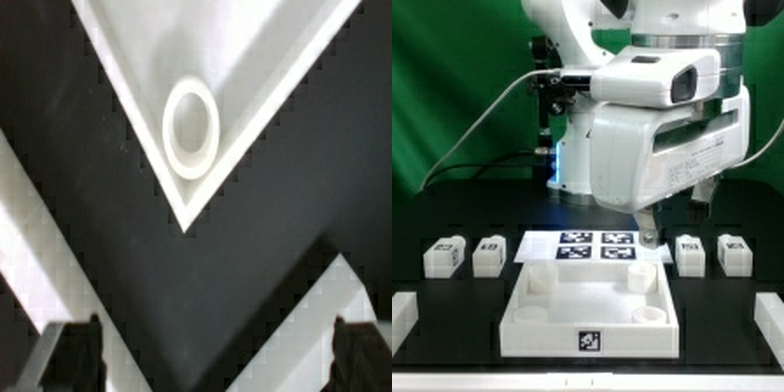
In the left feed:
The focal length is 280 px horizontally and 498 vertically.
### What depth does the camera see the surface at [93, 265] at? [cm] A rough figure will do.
Approximately 20 cm

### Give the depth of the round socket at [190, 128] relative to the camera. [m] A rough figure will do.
Approximately 0.18 m

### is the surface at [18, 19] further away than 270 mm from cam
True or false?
False

